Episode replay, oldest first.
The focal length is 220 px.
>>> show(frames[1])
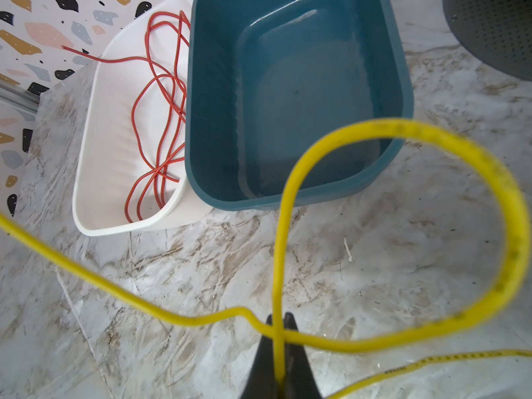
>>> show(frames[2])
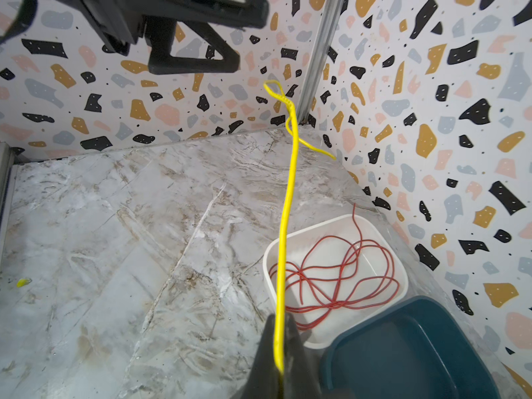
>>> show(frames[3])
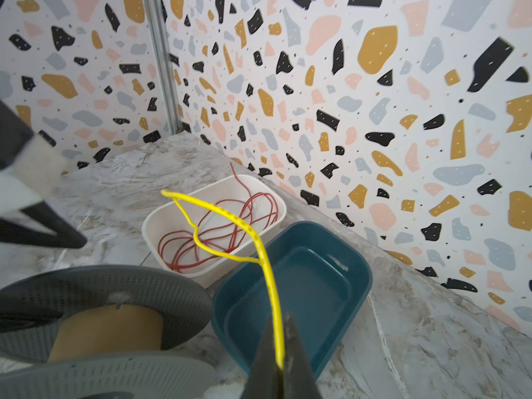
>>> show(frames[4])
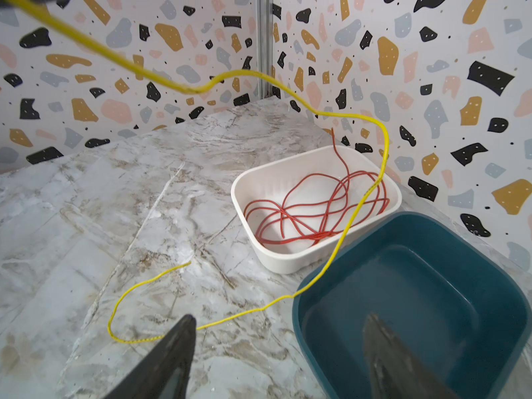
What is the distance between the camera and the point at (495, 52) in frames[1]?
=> The distance between the lens and the point at (495, 52) in frames[1] is 6.2 inches.
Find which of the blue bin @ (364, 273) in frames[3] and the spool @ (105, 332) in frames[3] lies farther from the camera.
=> Seen from the camera, of the blue bin @ (364, 273) in frames[3] and the spool @ (105, 332) in frames[3] the further one is the blue bin.
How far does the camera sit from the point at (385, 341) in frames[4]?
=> The point at (385, 341) in frames[4] lies at roughly 2.9 inches from the camera.
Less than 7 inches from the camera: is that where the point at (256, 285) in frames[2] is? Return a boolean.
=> false
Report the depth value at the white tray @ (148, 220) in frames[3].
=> The range from the camera to the white tray @ (148, 220) in frames[3] is 15.9 inches.
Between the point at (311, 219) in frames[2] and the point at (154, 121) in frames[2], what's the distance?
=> The distance from the point at (311, 219) in frames[2] to the point at (154, 121) in frames[2] is 18.0 inches.
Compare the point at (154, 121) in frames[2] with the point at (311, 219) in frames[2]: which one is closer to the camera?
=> Looking at the point at (154, 121) in frames[2] and the point at (311, 219) in frames[2], the camera sits closer to the point at (311, 219) in frames[2].
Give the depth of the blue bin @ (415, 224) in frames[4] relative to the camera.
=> The estimated depth of the blue bin @ (415, 224) in frames[4] from the camera is 12.0 inches.
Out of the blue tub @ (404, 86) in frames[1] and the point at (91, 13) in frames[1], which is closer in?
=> Of the point at (91, 13) in frames[1] and the blue tub @ (404, 86) in frames[1], the one nearer the lens is the blue tub @ (404, 86) in frames[1].
